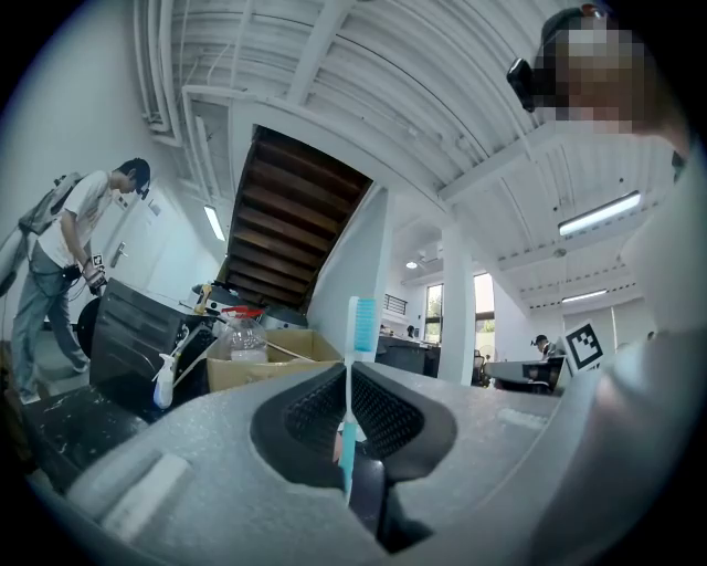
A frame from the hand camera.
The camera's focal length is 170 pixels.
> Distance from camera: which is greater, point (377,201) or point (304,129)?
point (377,201)
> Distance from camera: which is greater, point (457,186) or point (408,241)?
point (408,241)
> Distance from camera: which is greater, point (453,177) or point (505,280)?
point (505,280)
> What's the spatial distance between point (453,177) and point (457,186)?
0.14 meters
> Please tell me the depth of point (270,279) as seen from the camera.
2.32 meters
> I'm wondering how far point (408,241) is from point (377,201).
5.00 meters
